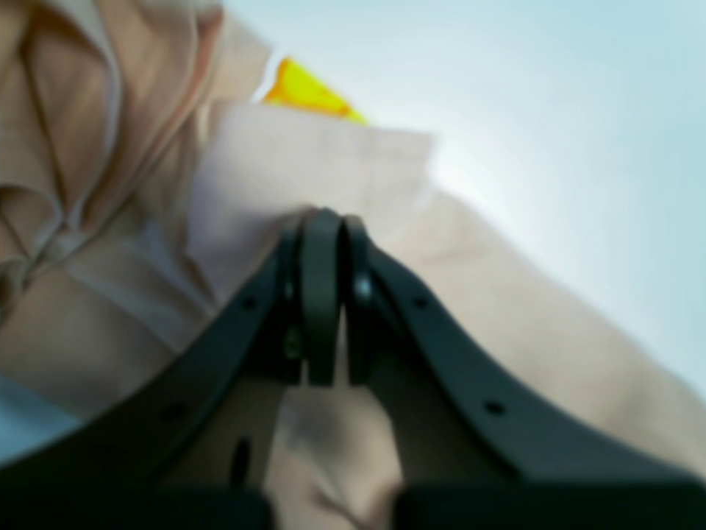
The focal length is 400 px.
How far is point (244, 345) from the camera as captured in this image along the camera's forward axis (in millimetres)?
70

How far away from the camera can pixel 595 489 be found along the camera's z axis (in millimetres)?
39

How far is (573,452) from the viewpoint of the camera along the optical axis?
52 millimetres

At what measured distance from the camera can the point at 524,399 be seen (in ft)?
0.197

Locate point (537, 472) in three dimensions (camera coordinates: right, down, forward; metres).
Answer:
(0.022, 0.025, 0.049)

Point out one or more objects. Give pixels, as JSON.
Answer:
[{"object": "yellow tag", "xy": [305, 93]}]

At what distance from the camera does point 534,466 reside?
0.049 m

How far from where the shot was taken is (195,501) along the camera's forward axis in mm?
36

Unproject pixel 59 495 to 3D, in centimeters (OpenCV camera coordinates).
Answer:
(-2.7, 2.2, 3.6)

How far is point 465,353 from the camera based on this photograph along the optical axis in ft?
0.228

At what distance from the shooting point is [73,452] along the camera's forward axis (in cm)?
4.8
